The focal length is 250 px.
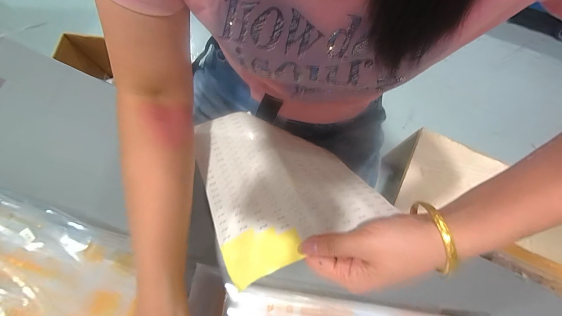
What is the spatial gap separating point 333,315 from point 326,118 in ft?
0.86

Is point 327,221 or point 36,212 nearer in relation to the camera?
point 327,221

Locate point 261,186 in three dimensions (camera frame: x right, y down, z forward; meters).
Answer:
(-0.022, 0.033, 0.294)

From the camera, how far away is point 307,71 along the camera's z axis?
255mm

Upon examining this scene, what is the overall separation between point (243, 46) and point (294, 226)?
0.19 m

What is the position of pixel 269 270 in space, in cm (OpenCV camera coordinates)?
(-1.1, 10.3, 23.2)

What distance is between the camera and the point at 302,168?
311 mm

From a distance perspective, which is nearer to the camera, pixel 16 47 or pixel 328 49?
pixel 328 49

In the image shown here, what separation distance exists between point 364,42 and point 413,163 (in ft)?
1.96

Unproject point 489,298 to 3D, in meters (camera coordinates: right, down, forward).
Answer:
(0.272, 0.183, 0.328)

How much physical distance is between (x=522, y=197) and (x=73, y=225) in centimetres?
48.8

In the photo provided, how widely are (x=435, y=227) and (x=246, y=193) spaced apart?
18.8 cm

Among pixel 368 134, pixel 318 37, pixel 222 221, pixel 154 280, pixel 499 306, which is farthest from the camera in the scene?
pixel 368 134

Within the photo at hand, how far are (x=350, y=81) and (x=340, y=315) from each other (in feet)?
0.88

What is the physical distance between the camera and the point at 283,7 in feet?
0.70

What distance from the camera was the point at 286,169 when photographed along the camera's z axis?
0.994 feet

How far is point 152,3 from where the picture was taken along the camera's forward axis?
0.679 feet

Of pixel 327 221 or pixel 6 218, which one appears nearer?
pixel 327 221

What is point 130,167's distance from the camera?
238mm

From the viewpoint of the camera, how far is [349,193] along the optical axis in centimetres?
29.0

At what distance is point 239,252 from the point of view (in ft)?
0.82

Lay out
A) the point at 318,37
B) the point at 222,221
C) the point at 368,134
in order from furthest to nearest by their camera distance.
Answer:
the point at 368,134 → the point at 222,221 → the point at 318,37

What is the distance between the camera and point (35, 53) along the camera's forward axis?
463 millimetres
